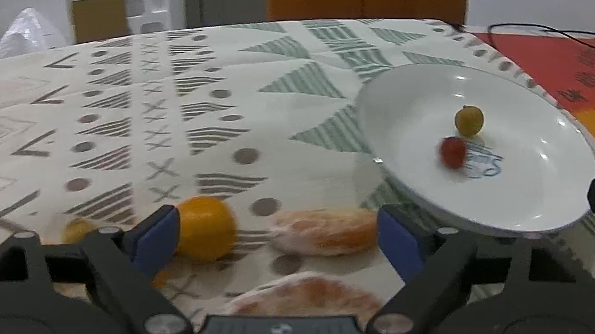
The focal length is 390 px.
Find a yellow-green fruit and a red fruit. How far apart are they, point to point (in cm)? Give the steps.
Yellow-green fruit: pixel (470, 117), depth ≈ 30.0 cm
Red fruit: pixel (453, 148), depth ≈ 27.0 cm
Difference in the image plane ≈ 3.9 cm
Depth difference = 30.0 − 27.0 = 3.0 cm
Straight-line distance = √(difference in the image plane² + depth difference²) = √(3.9² + 3.0²) = 4.9 cm
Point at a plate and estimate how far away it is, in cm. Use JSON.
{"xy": [528, 171], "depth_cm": 27.2}
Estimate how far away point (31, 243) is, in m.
0.082
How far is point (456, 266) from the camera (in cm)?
7.6
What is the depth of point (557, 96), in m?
0.399
